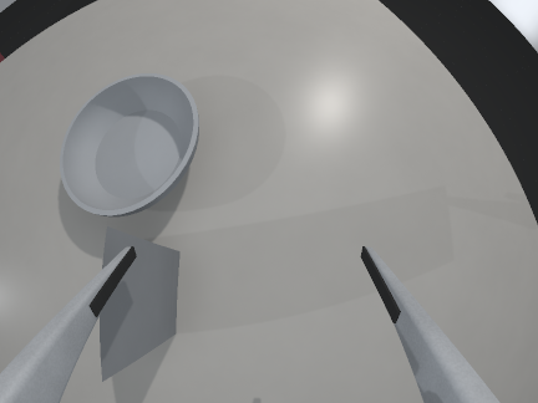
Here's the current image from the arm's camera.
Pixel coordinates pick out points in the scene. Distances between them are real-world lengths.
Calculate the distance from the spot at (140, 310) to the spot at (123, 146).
Approximately 17.6 cm.

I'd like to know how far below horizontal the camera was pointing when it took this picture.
Approximately 74 deg.

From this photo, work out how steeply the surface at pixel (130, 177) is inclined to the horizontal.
Approximately 0 deg.

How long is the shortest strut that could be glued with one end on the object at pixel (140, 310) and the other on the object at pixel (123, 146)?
Approximately 2.0 cm.

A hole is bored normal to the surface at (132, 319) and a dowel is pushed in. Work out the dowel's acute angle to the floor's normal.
Approximately 90 deg.

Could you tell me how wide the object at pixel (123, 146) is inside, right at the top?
Approximately 13.9 cm.

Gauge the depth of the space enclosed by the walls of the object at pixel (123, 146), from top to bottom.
Approximately 3.4 cm.

